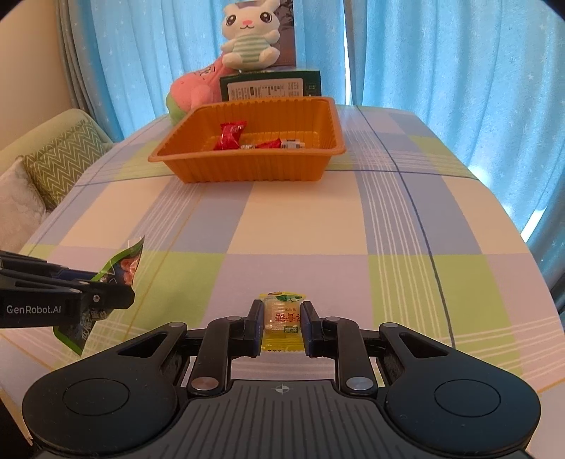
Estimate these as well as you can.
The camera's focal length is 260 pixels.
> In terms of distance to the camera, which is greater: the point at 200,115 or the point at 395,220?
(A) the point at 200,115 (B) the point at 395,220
(A)
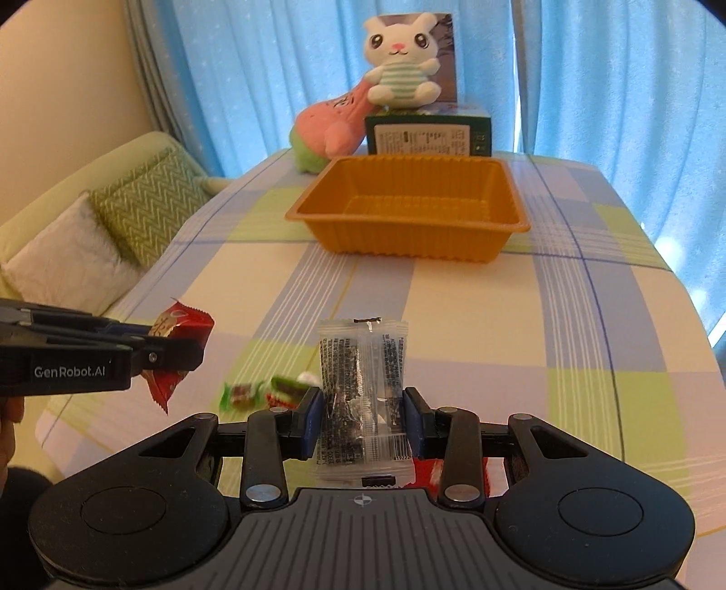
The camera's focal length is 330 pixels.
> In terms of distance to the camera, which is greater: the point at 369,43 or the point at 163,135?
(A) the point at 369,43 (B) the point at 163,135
(B)
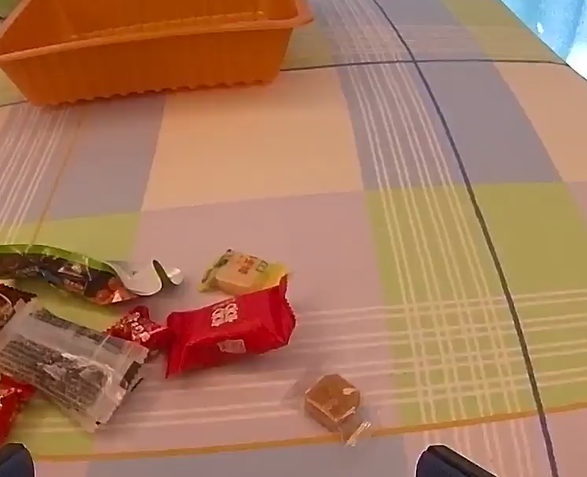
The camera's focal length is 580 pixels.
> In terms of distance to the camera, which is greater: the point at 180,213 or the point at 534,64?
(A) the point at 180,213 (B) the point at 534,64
(B)
